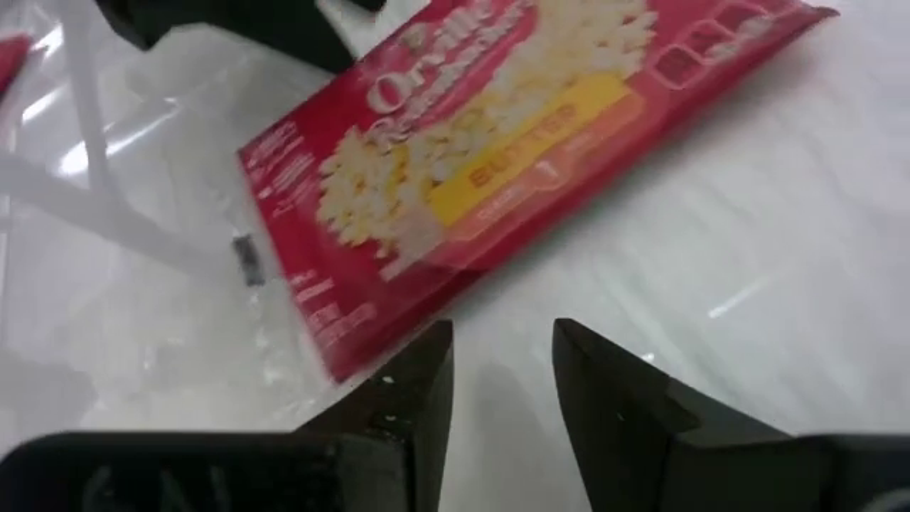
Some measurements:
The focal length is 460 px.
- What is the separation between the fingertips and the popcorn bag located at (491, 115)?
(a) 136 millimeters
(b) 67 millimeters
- b
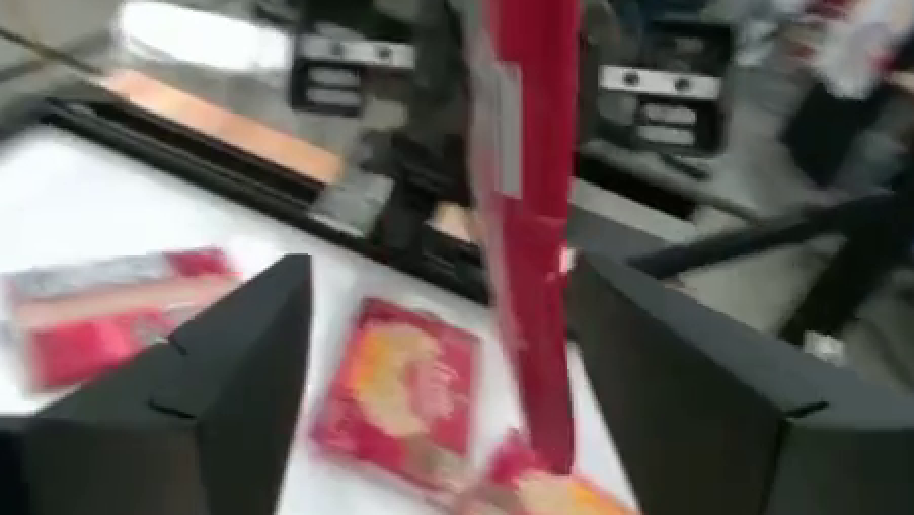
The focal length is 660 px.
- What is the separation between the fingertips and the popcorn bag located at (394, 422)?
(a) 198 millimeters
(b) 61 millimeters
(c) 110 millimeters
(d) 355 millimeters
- d
